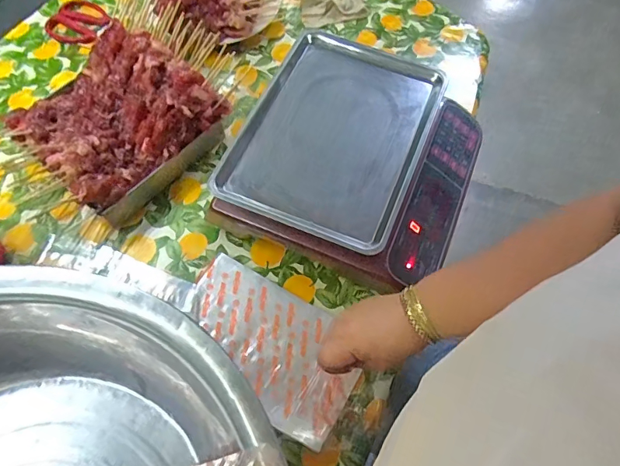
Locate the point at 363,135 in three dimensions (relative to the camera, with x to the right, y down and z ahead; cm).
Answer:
(7.6, -13.6, 60.9)

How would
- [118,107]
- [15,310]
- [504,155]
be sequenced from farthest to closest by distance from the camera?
[504,155], [118,107], [15,310]

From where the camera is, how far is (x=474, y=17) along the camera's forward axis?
7.001 feet

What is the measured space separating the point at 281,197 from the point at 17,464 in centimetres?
43.7

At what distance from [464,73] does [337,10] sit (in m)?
0.274

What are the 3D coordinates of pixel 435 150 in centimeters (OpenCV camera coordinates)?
(18.0, -11.9, 61.9)

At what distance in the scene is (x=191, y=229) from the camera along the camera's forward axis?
0.661 metres

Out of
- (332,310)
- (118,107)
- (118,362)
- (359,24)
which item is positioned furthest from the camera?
(359,24)

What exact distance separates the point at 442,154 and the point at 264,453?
1.485ft

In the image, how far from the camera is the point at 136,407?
0.547 m

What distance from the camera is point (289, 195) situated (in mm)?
566

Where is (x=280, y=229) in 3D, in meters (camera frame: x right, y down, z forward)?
(-0.038, -0.004, 0.573)

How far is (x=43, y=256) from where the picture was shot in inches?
25.27

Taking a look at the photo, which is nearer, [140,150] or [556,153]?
[140,150]

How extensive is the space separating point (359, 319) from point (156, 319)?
8.31 inches

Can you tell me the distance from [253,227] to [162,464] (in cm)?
30.2

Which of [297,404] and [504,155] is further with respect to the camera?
[504,155]

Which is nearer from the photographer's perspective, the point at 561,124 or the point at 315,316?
the point at 315,316

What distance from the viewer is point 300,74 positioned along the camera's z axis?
2.137 ft

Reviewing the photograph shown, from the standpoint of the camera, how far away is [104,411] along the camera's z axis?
21.65 inches

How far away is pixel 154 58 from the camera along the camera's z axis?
2.070ft

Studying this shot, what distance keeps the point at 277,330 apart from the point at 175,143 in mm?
308

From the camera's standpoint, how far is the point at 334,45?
66.4 cm
